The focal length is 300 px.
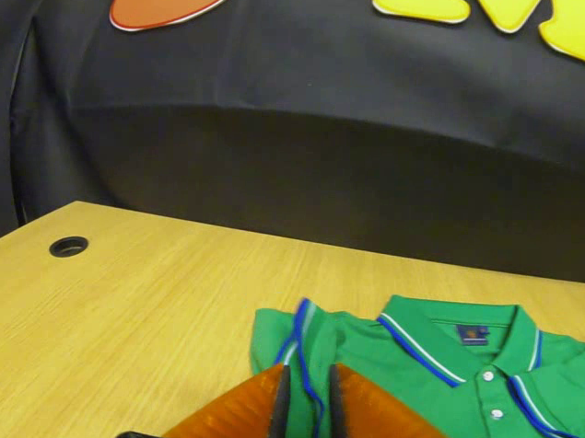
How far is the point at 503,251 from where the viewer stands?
11.99 inches

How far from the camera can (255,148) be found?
30.1 centimetres

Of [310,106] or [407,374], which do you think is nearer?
[407,374]

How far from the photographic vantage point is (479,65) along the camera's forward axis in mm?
205

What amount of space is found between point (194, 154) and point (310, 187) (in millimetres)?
138

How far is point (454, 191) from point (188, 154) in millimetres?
298

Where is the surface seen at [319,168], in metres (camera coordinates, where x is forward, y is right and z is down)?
(0.300, 0.027, -0.059)

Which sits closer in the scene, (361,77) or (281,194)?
(361,77)

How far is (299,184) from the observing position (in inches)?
12.38

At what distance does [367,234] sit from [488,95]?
0.222 m

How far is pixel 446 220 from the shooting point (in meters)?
0.300

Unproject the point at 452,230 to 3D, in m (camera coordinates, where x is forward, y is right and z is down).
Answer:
(0.306, 0.185, 0.011)

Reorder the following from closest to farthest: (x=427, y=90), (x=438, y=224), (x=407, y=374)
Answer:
1. (x=407, y=374)
2. (x=427, y=90)
3. (x=438, y=224)

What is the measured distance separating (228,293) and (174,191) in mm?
169

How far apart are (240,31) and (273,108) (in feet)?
0.337

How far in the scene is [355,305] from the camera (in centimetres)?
26.5

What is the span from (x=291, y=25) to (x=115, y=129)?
255 millimetres

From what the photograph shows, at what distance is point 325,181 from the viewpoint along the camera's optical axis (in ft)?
1.007

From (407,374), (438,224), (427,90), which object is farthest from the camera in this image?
(438,224)

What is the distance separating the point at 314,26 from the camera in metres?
0.223

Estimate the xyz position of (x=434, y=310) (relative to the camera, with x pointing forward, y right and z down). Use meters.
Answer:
(0.240, 0.133, 0.094)

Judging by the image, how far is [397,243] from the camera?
0.330 metres
